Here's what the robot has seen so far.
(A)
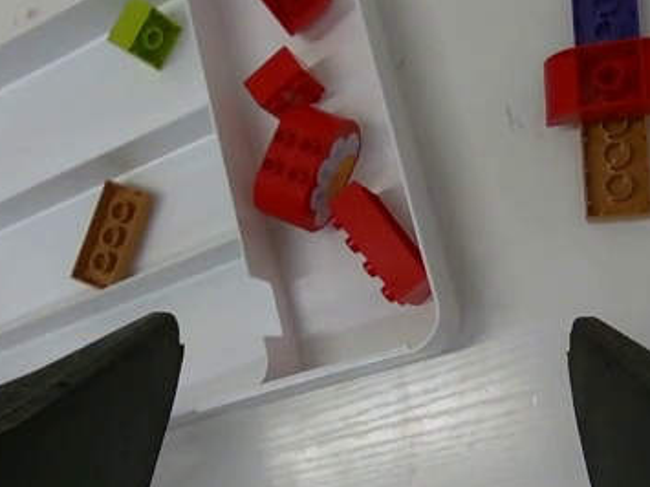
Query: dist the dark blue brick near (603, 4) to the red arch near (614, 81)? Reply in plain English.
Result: The dark blue brick near (603, 4) and the red arch near (614, 81) sit about 4.9 cm from each other.
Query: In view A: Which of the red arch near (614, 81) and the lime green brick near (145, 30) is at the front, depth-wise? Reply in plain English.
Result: Of the red arch near (614, 81) and the lime green brick near (145, 30), nearest the camera position is the red arch.
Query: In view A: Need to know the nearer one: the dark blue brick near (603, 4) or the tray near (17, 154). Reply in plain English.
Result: Looking at the dark blue brick near (603, 4) and the tray near (17, 154), the camera sits closer to the dark blue brick.
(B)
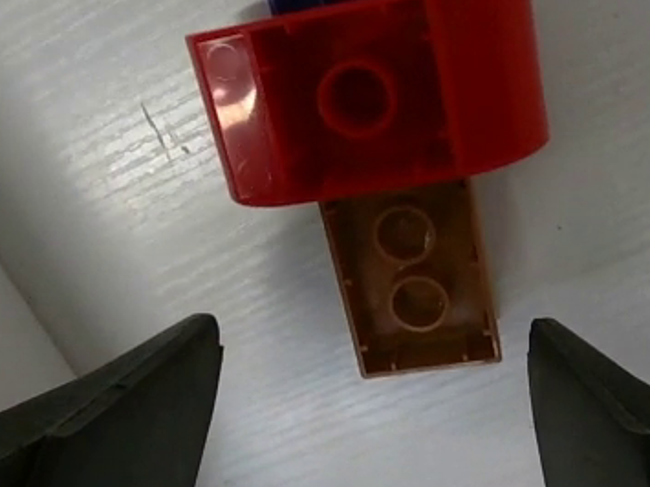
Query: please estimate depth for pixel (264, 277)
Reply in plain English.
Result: Pixel (264, 277) is at a depth of 17.0 cm.
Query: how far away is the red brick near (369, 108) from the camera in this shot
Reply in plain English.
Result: The red brick near (369, 108) sits 12.3 cm from the camera.
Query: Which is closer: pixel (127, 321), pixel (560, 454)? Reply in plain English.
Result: Of pixel (127, 321) and pixel (560, 454), the shallower in depth is pixel (560, 454).
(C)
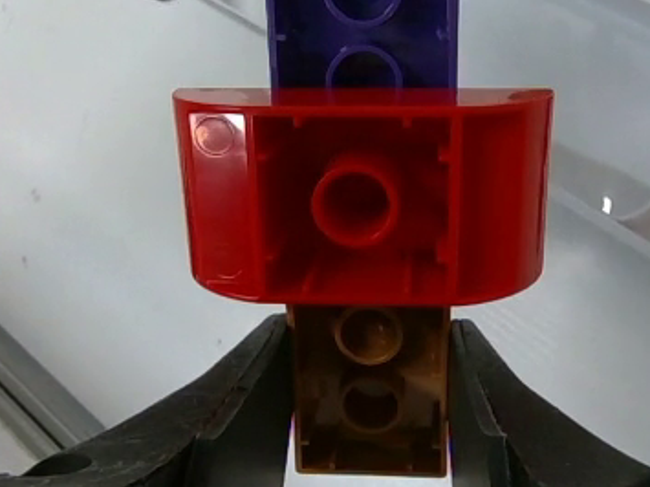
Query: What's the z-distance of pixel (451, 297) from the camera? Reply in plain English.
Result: The camera is separated from pixel (451, 297) by 10.9 cm.
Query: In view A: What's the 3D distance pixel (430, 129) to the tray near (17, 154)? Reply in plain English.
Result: Measured in 3D, the distance from pixel (430, 129) to the tray near (17, 154) is 28.9 cm.
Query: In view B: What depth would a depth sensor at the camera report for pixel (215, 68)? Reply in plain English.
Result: The range from the camera to pixel (215, 68) is 12.6 cm.
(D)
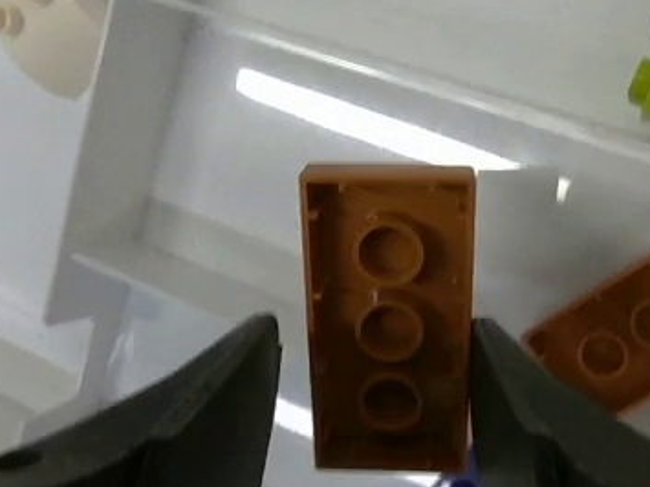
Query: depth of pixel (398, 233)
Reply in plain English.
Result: Relative to the camera, pixel (398, 233) sits at a depth of 13.5 cm.
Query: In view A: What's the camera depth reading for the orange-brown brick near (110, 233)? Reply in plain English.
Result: Looking through the camera, the orange-brown brick near (110, 233) is about 45.1 cm away.
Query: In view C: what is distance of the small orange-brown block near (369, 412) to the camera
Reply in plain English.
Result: The small orange-brown block near (369, 412) appears at a camera distance of 14.0 cm.
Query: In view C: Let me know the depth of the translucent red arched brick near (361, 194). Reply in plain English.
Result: Seen from the camera, the translucent red arched brick near (361, 194) lies at a depth of 11.4 cm.
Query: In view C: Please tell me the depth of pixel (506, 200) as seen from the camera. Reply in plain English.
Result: The camera depth at pixel (506, 200) is 10.7 cm.
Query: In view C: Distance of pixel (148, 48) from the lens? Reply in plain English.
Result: Pixel (148, 48) appears at a camera distance of 42.7 cm.
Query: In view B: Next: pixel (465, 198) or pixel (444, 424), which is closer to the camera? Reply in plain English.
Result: Between pixel (465, 198) and pixel (444, 424), the one that comes first in depth is pixel (465, 198).
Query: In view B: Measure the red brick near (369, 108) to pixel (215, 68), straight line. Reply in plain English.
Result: Between the red brick near (369, 108) and pixel (215, 68), the distance is 2.7 cm.
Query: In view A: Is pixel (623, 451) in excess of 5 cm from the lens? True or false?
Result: True.
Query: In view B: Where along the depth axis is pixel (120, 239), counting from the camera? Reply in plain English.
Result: From where the picture was taken, pixel (120, 239) is about 17.4 cm away.
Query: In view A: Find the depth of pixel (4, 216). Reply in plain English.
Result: Pixel (4, 216) sits 48.8 cm from the camera.
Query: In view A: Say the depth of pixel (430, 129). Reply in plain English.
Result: In camera coordinates, pixel (430, 129) has a depth of 38.4 cm.
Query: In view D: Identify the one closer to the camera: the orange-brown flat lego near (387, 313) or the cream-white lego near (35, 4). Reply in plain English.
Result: The orange-brown flat lego near (387, 313) and the cream-white lego near (35, 4) differ in depth, and the closer of them is the orange-brown flat lego.
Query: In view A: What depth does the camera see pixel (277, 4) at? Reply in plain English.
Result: The camera depth at pixel (277, 4) is 41.5 cm.
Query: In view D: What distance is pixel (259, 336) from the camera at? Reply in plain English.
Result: The camera depth at pixel (259, 336) is 13.2 cm.
